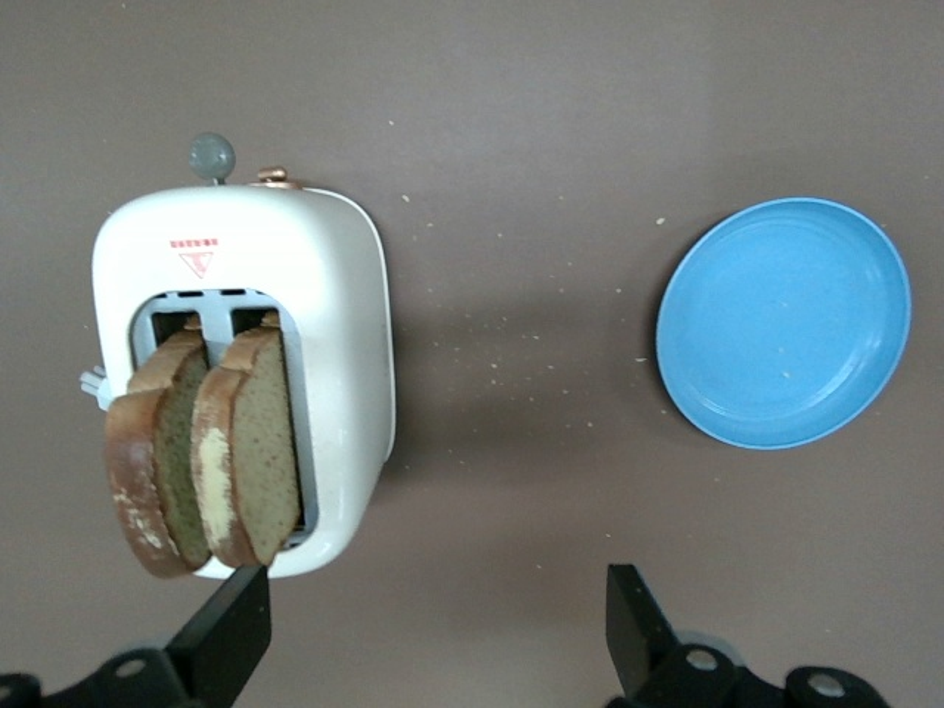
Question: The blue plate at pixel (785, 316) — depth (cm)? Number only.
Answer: 45.6

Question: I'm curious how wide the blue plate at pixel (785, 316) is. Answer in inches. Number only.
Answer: 7.8

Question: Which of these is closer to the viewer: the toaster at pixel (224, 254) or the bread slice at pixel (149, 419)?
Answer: bread slice

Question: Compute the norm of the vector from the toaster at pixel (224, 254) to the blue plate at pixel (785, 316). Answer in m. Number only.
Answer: 0.412

